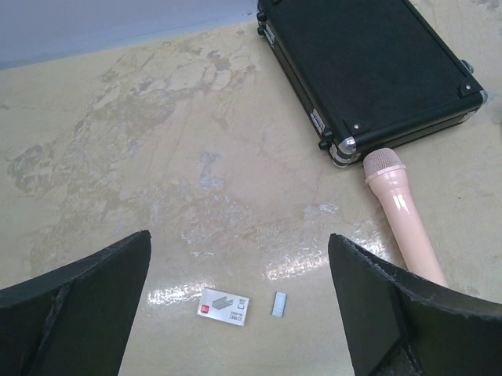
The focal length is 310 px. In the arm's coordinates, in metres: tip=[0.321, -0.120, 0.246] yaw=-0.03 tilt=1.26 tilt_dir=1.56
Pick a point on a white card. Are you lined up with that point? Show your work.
White card: at (223, 305)
Going straight down, the gripper lands at: (257, 290)
Gap right in the picture ≈ -0.037 m
Gap up in the picture ≈ -0.017 m
Picture right, in the arm's axes = (cos(yaw), sin(yaw)) = (cos(-0.03), sin(-0.03)) = (1.000, -0.030)
Picture up, in the arm's axes = (-sin(yaw), cos(yaw)) = (0.030, 1.000)
Move = gap right × picture right + gap up × picture up = -0.037 × (1.000, -0.030) + (-0.017) × (0.030, 1.000) = (-0.038, -0.016) m
Goal = tip + move = (0.321, -0.120) + (-0.038, -0.016) = (0.283, -0.136) m
Distance to move = √((-0.038)² + (-0.016)²) = 0.041 m
Lined up (within 0.02 m)? 0.041 ≥ 0.02, so no
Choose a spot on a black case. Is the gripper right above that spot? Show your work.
Black case: at (369, 70)
Going straight down, the gripper lands at: (257, 290)
Gap right in the picture ≈ 0.149 m
Gap up in the picture ≈ 0.267 m
Picture right, in the arm's axes = (cos(yaw), sin(yaw)) = (cos(-0.03), sin(-0.03)) = (1.000, -0.030)
Picture up, in the arm's axes = (-sin(yaw), cos(yaw)) = (0.030, 1.000)
Move = gap right × picture right + gap up × picture up = 0.149 × (1.000, -0.030) + 0.267 × (0.030, 1.000) = (0.157, 0.263) m
Goal = tip + move = (0.321, -0.120) + (0.157, 0.263) = (0.478, 0.143) m
Distance to move = √(0.157² + 0.263²) = 0.306 m
Lined up (within 0.02 m)? 0.306 ≥ 0.02, so no
